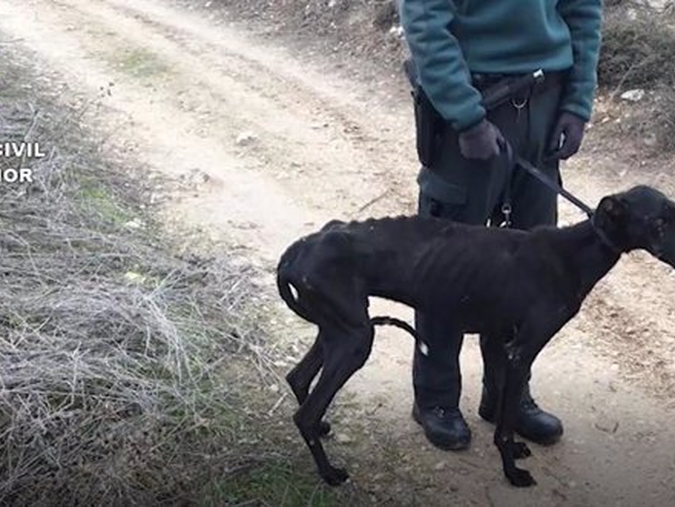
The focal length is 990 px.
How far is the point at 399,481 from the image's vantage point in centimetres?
333

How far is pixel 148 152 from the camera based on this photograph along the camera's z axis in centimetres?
674

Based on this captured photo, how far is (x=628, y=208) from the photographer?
9.40ft

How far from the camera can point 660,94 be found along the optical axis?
6.76 meters

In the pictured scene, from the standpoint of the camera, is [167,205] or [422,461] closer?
[422,461]

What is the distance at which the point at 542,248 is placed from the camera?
9.80ft

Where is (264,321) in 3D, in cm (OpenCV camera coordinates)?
(-32, 30, 440)

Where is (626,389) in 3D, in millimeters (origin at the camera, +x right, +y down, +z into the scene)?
(1144, 538, 3865)

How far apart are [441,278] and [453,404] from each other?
678 mm

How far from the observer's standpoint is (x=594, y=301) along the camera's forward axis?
4.62 metres

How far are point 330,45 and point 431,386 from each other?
6339mm

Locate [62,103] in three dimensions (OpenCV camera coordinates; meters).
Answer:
(-2.02, -1.10, 7.48)

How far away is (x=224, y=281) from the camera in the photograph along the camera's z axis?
470 cm

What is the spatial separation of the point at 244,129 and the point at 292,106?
0.69 metres

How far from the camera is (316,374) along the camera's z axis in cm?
333

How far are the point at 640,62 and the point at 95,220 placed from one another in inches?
159

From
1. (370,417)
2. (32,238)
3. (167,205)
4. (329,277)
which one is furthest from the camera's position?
(167,205)

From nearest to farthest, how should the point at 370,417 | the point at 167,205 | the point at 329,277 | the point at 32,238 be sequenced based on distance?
1. the point at 329,277
2. the point at 370,417
3. the point at 32,238
4. the point at 167,205

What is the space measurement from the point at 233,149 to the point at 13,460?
3.83m

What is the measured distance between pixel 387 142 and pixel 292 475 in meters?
4.00

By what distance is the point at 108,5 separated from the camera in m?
10.9

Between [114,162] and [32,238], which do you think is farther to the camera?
[114,162]

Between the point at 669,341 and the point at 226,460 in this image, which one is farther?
the point at 669,341
